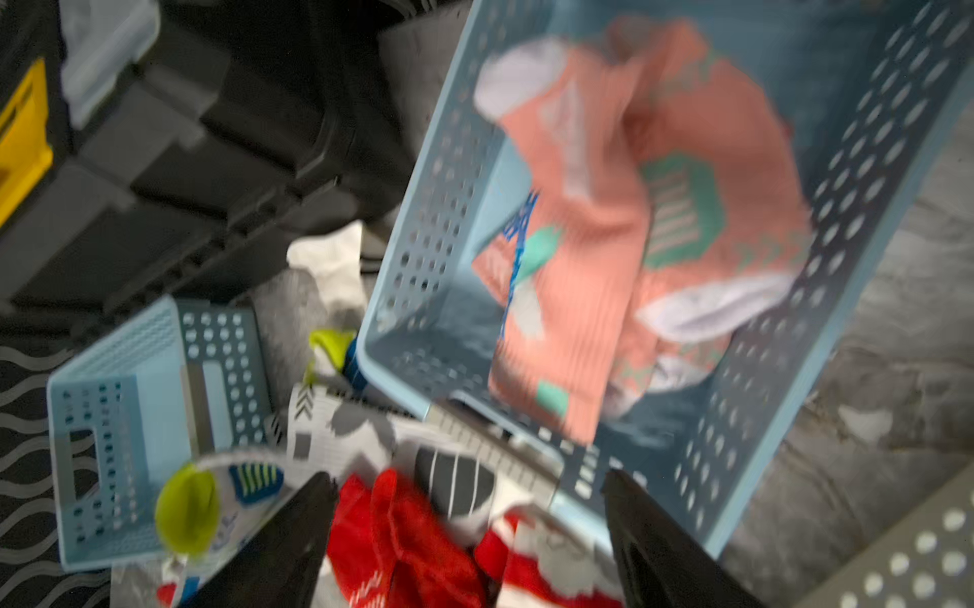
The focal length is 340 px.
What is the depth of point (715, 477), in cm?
16.0
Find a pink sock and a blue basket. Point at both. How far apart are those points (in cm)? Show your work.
Pink sock: pixel (583, 239), depth ≈ 18.8 cm
Blue basket: pixel (864, 72), depth ≈ 18.3 cm
Difference across the image ≈ 17.1 cm
Depth difference = 18.8 - 18.3 = 0.5 cm
Straight-line distance = √(difference across the image² + depth difference²) = √(17.1² + 0.5²) = 17.1 cm
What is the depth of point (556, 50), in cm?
16.5
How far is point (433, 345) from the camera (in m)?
0.265
